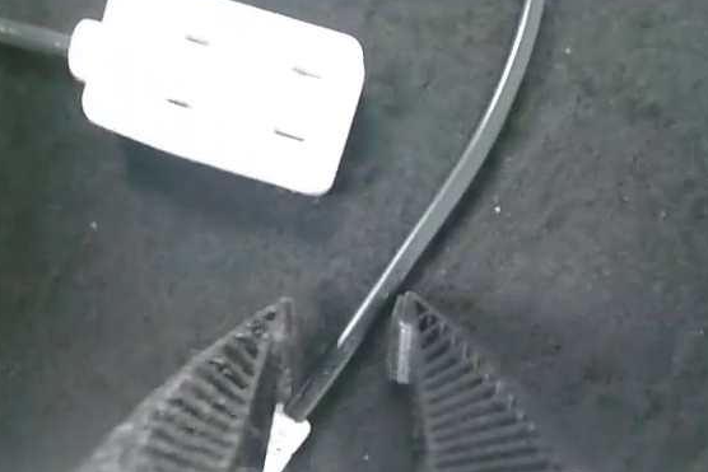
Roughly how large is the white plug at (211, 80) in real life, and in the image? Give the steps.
Actual span ≈ 5.3 cm
Opposite edges: (71, 39), (351, 121)
Span in pixels = √((351 - 71)² + (121 - 39)²) = 292 px
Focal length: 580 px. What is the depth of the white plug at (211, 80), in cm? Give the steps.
Distance = focal length · actual span / span in pixels = 580 · 5.3 / 292 = 10.5 cm
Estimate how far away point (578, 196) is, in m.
0.13
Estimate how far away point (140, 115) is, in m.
0.10
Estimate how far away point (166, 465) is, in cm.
8.3
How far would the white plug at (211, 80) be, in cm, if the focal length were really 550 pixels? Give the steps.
Distance = focal length · actual span / span in pixels = 550 · 5.3 / 292 = 10.0 cm
